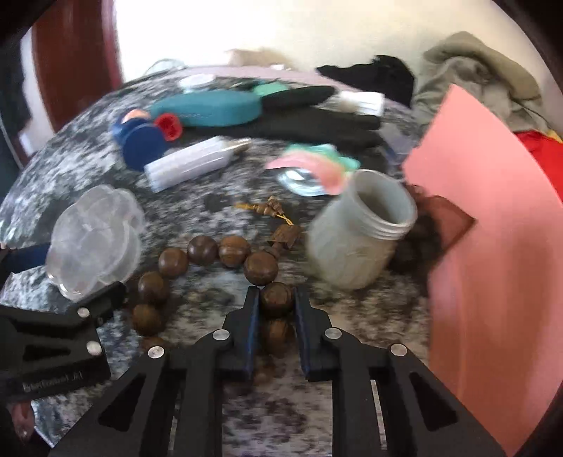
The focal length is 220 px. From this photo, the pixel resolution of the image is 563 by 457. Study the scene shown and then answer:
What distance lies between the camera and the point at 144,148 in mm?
169

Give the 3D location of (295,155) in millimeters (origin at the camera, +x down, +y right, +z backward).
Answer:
(-78, 17, -193)

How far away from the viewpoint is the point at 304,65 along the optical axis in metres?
0.492

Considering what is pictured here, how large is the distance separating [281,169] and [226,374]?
0.169 meters

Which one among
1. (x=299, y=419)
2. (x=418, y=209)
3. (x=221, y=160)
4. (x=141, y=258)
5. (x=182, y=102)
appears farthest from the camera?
(x=182, y=102)

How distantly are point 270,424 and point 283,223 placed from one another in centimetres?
13.5

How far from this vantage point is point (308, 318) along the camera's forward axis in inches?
3.49

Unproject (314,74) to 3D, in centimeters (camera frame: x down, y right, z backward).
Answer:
(-44.0, 9.9, -45.1)

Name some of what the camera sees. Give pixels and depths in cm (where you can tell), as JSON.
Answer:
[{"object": "bracelet", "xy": [202, 251]}, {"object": "tilted jar", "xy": [362, 231], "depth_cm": 10.5}]

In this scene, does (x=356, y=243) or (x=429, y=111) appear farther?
(x=429, y=111)

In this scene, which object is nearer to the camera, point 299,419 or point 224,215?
point 299,419

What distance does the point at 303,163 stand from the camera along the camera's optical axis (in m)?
0.181

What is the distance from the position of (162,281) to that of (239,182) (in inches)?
4.05

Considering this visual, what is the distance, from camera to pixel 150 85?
0.354 meters

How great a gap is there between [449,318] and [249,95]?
29.4 centimetres

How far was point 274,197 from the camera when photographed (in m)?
0.171

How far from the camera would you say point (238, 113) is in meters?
0.208

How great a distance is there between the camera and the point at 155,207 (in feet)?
0.517
